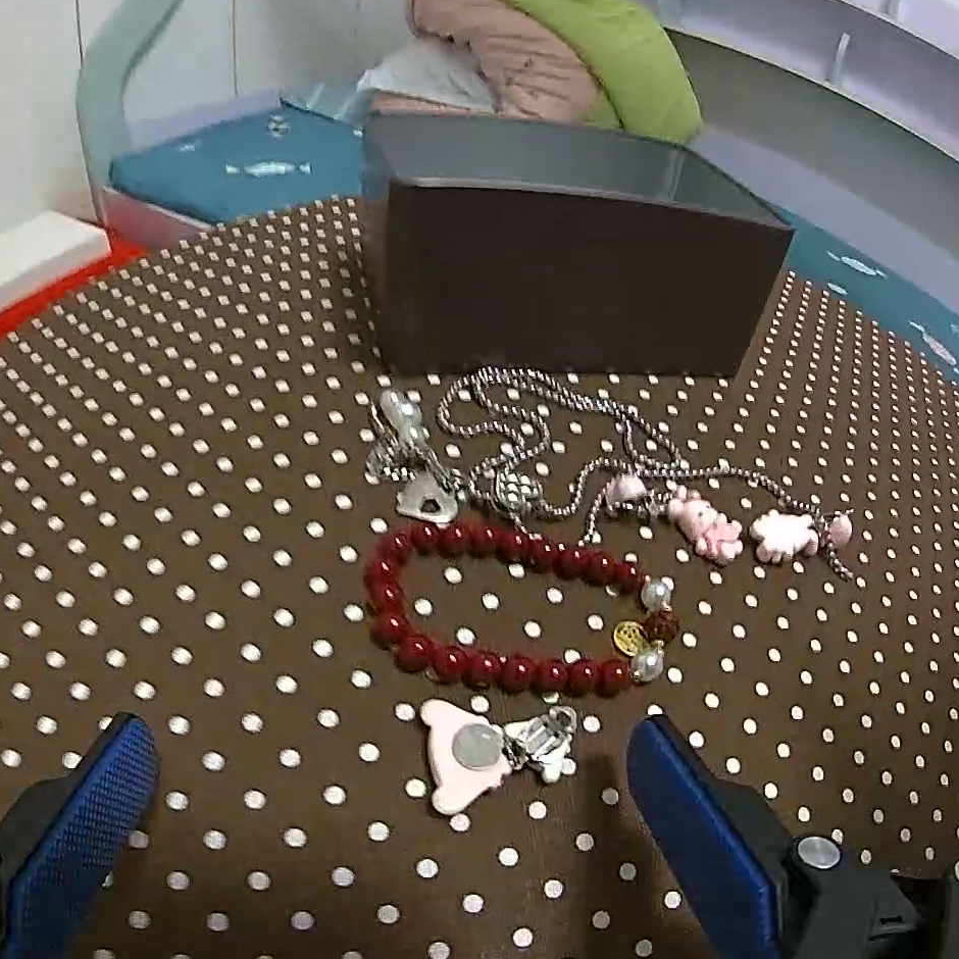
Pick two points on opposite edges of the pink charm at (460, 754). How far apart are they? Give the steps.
Physical size ≈ 1.6 cm
Endpoints: (428, 759), (504, 748)
Apparent size = √((504 − 428)² + (759 − 748)²) = 77 px
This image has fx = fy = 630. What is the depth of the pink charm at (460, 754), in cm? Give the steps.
Depth = focal length × physical size ÷ apparent size = 630 × 1.6 ÷ 77 = 13.1 cm
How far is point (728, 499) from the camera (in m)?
0.175
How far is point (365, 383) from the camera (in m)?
0.199
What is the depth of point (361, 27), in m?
1.299
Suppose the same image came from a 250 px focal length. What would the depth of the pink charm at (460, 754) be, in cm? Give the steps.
Depth = focal length × physical size ÷ apparent size = 250 × 1.6 ÷ 77 = 5.2 cm
